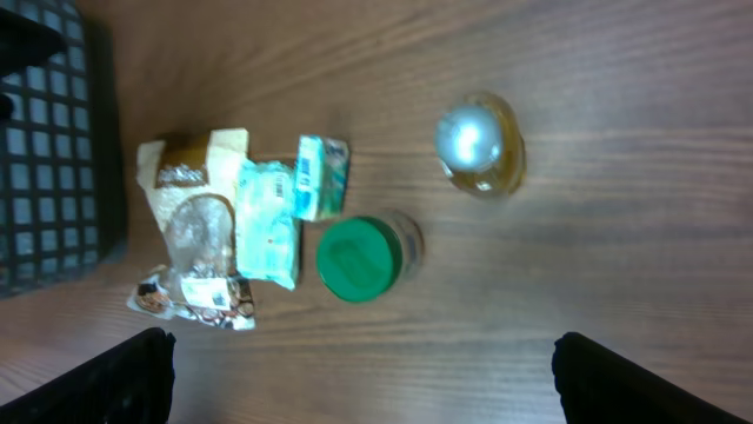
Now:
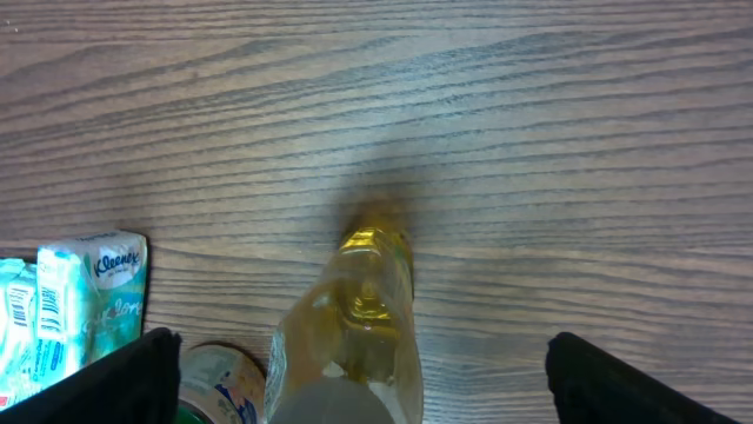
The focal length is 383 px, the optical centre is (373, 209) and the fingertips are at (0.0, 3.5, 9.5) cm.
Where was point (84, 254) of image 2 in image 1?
[323, 139]
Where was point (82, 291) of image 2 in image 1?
[321, 161]
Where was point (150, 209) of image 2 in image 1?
[350, 126]
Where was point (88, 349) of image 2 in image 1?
[321, 201]
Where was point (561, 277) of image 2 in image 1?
[647, 151]
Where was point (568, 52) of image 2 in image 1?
out of view
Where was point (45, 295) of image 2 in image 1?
[303, 162]
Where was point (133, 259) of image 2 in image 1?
[342, 153]
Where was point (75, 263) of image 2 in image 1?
[319, 142]
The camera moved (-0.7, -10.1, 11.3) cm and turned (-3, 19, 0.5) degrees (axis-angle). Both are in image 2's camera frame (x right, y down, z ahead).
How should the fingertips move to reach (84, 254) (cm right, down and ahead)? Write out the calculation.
Match in image 1: (323, 139)
Lens distortion: small
With the camera's turn undone = (323, 139) rotated by (3, -19, -0.5) degrees = (180, 110)
Shift in y = 110 - 254 = -144 px
Pixels from centre = 110 - 209 = -99 px
Depth = (focal length * move down - pixels from centre * move ahead) / shift = (383 * (-10.1) - (-99) * 11.3) / (-144) = (-3868.3 - (-1118.7)) / (-144) = -2749.6 / (-144) = 19.1 cm
Right of the camera: about -14.6 cm
Down from the camera: about 2.3 cm
Offset = (right, down, depth) - fingertips = (-14.6, 2.3, 19.1) - (0.0, 3.5, 9.5) = (-14.6, -1.2, 9.6) cm
Would the fingertips close on that exact spot? no
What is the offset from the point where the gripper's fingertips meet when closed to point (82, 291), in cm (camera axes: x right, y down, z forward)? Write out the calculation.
Match in image 1: (321, 161)
Lens distortion: small
With the camera's turn undone = (321, 161) rotated by (3, -19, -0.5) degrees = (178, 135)
Shift in y = 135 - 291 = -156 px
Pixels from centre = 135 - 209 = -74 px
Depth = (focal length * move down - pixels from centre * move ahead) / shift = (383 * (-10.1) - (-74) * 11.3) / (-156) = (-3868.3 - (-836.2)) / (-156) = -3032.1 / (-156) = 19.4 cm
Right of the camera: about -14.9 cm
Down from the camera: about 4.2 cm
Offset = (right, down, depth) - fingertips = (-14.9, 4.2, 19.4) - (0.0, 3.5, 9.5) = (-14.9, 0.7, 9.9) cm
Would the fingertips close on that exact spot? no
